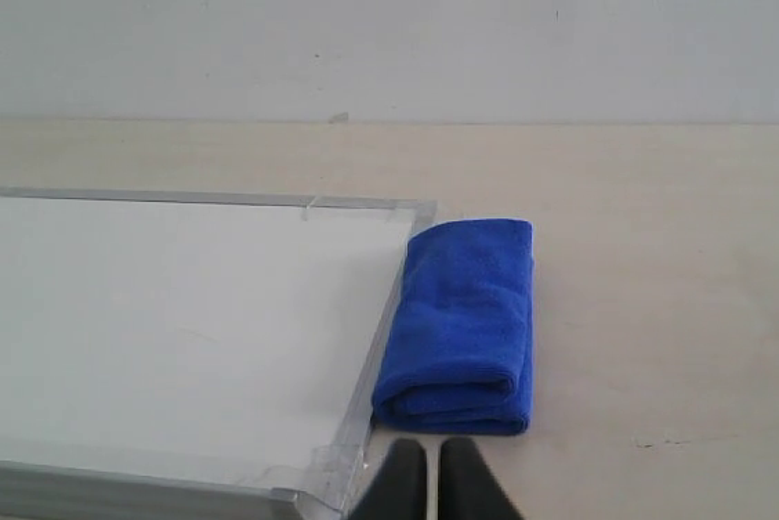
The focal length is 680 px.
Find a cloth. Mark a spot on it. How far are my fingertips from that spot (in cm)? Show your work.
Where the fingertips would meet: pixel (437, 485), depth ≈ 12.0 cm
Cloth: pixel (464, 325), depth ≈ 37.4 cm
Ahead = object depth - fingertip depth = 37.4 - 12.0 = 25.4 cm
Right of the fingertips ≈ 1.4 cm
Down from the fingertips ≈ -2.0 cm
Straight-line distance = √(ahead² + right² + down²) = √(25.4² + 1.4² + (-2.0)²) = 25.5 cm
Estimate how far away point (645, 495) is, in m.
0.315
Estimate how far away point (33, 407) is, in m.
0.385
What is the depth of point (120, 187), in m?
0.609
